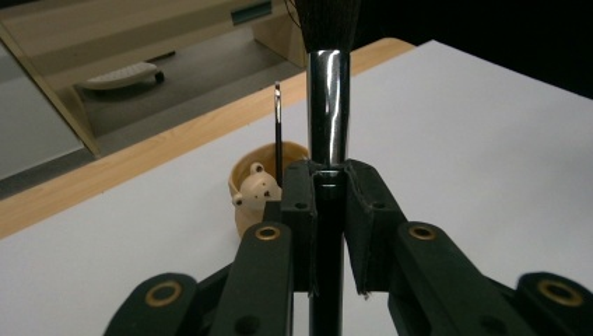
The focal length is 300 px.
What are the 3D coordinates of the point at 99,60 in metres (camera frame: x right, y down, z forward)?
(-0.783, -0.424, 1.195)

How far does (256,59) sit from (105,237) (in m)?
1.745

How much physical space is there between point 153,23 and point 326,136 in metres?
1.408

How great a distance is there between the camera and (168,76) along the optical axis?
72.32 inches

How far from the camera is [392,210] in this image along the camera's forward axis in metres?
0.071

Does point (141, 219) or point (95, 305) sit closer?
point (95, 305)

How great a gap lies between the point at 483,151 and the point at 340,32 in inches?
13.78

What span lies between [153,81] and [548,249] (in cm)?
197.0

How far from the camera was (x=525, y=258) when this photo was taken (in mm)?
266

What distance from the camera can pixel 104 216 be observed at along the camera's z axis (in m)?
0.335

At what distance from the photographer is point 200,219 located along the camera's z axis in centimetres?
32.3

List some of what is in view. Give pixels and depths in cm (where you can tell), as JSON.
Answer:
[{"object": "tan sack-shaped pot", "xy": [262, 189], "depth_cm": 21.5}, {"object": "thin brush", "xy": [277, 129]}, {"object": "thick makeup brush", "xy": [327, 105], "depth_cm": 8.4}]

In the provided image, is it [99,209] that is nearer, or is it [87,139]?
[99,209]

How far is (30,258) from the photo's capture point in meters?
0.305

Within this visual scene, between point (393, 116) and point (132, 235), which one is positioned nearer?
point (132, 235)

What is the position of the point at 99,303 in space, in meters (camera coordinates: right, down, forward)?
(-0.175, 0.120, 0.268)

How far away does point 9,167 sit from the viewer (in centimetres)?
118.3

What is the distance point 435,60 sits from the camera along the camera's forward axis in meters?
0.514
